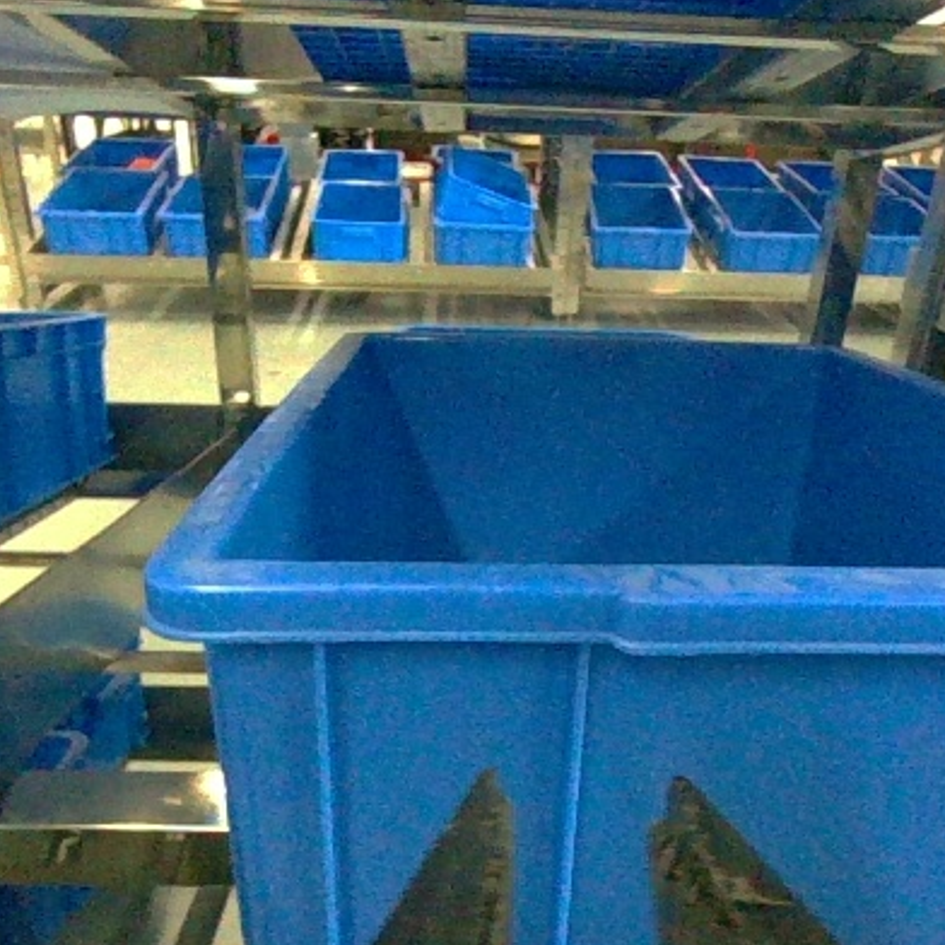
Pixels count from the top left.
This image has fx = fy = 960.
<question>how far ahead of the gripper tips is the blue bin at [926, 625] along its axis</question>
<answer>12 centimetres.</answer>
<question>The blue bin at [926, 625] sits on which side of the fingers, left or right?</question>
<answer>Right.</answer>
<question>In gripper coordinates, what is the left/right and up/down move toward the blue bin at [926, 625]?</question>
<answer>Right by 10 centimetres; down by 6 centimetres.</answer>
